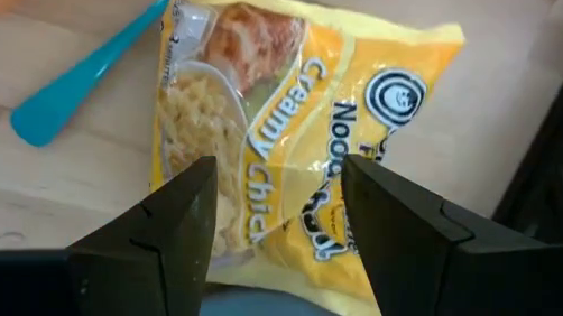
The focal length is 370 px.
Q: Operator question: is the teal-handled spoon at pixel 86,71 on the right of the gripper?
A: No.
Q: How far does the hand have to reach forward to get level with the teal-handled spoon at pixel 86,71? I need it in inches. Round it.
A: 3 inches.
Q: According to the camera on the gripper, do we move up or down to point at the teal-handled spoon at pixel 86,71?
A: Up.
